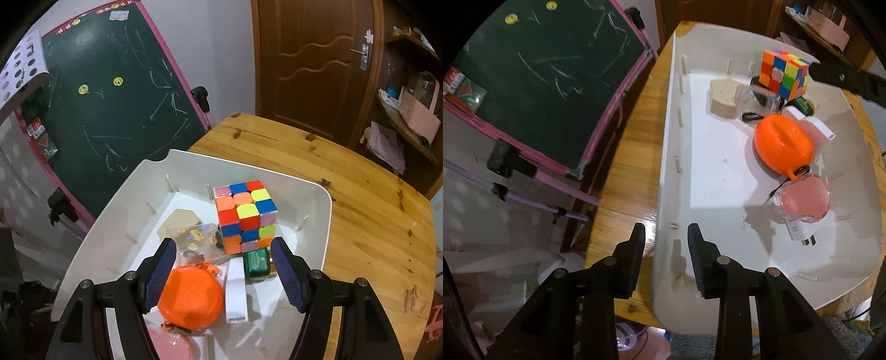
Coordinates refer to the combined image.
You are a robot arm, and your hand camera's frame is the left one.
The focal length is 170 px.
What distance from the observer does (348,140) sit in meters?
1.010

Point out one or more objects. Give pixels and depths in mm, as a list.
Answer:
- white flat box [235, 290]: 148 mm
- orange round case [191, 296]: 152 mm
- green box [257, 263]: 173 mm
- wooden table [359, 194]: 253 mm
- brown door [304, 69]: 851 mm
- multicoloured cube [243, 216]: 150 mm

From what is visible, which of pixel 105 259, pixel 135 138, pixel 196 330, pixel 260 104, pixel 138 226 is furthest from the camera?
pixel 260 104

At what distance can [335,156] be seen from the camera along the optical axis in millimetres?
318

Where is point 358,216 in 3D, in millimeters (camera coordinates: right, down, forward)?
(233, 36, 227)

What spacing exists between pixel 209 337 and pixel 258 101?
1538 mm

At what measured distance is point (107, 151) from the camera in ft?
1.224

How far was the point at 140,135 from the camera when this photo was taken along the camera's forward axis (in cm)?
43.1

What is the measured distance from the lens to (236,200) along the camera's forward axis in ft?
0.548

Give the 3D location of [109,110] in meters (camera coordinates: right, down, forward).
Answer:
(-0.310, -0.232, 0.344)

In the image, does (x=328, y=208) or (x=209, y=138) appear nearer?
(x=328, y=208)

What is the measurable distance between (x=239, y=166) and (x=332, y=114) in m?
1.230

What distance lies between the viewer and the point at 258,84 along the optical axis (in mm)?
1163

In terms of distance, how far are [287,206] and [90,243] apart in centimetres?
26.0

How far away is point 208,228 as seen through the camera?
0.710ft

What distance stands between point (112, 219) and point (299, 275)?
22.1 centimetres

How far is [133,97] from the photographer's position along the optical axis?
379mm
